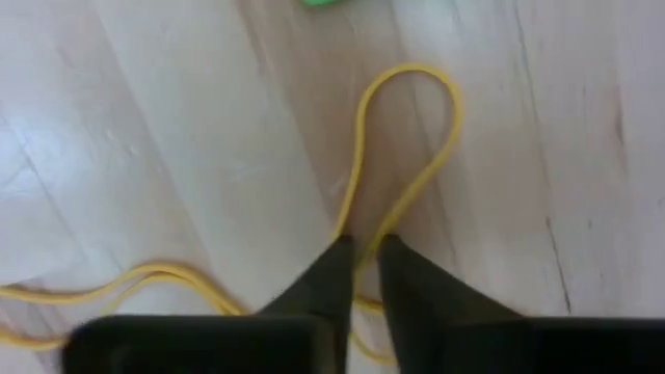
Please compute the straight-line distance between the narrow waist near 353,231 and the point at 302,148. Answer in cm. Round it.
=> 3 cm
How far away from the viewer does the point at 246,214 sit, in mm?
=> 107 mm
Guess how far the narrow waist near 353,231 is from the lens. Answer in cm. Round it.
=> 11 cm
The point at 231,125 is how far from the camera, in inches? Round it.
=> 4 in
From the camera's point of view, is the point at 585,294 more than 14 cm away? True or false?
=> false
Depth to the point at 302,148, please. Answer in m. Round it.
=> 0.10 m
